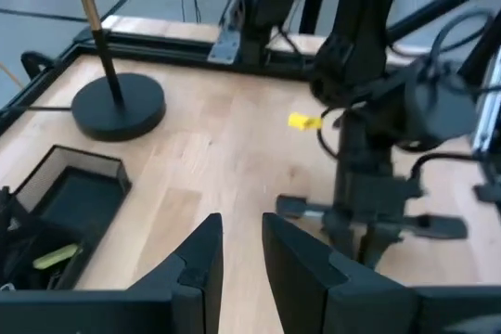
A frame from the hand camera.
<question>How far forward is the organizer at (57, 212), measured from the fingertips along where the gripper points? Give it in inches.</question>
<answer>Estimated 9.7 inches.</answer>
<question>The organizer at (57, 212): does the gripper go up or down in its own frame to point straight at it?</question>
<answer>It's down in the gripper's frame.</answer>
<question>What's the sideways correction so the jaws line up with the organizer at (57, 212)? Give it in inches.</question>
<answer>Around 8.3 inches to the left.</answer>
